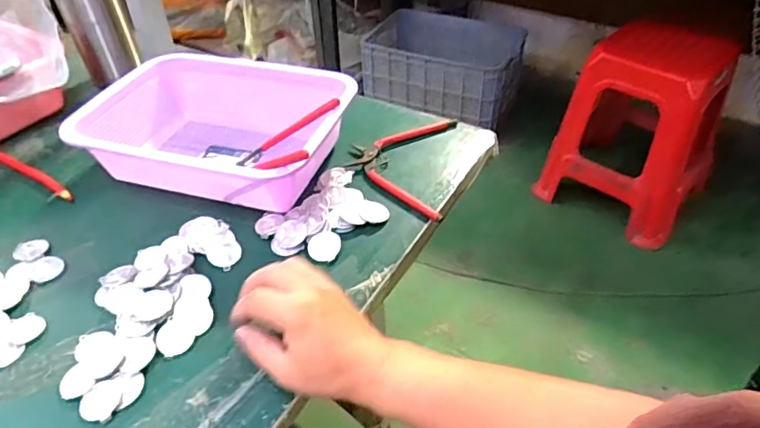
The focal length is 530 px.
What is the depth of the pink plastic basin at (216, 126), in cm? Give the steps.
Opposite edges: (86, 102), (332, 150)
Real span parallel to the image plane ≈ 27.2 cm
Span in the image = √((332 - 86)² + (150 - 102)²) = 251 px
Distance = focal length × real span / span in the image = 530 × 27.2 / 251 = 57.4 cm
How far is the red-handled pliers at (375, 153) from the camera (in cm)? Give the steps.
Opposite edges: (344, 166), (457, 122)
Real span parallel to the image plane ≈ 13.3 cm
Span in the image = √((457 - 344)² + (166 - 122)²) = 121 px
Distance = focal length × real span / span in the image = 530 × 13.3 / 121 = 58.3 cm
